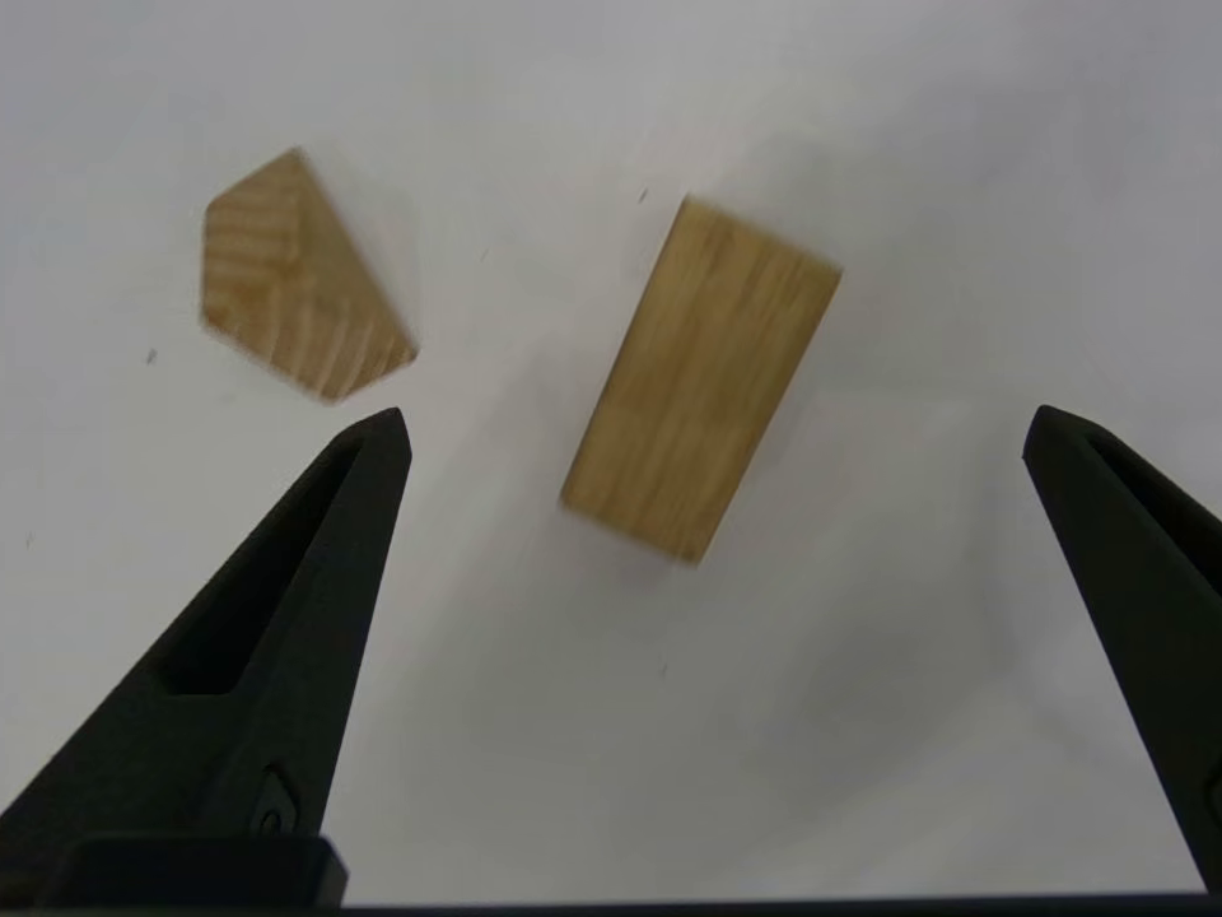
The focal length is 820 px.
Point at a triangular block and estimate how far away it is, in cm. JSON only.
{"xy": [294, 280], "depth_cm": 15.1}
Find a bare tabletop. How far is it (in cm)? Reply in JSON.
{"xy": [988, 191], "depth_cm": 15.5}
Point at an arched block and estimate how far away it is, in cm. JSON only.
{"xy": [699, 377], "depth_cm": 14.1}
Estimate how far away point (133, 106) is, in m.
0.166
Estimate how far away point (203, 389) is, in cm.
18.4
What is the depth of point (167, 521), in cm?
19.5
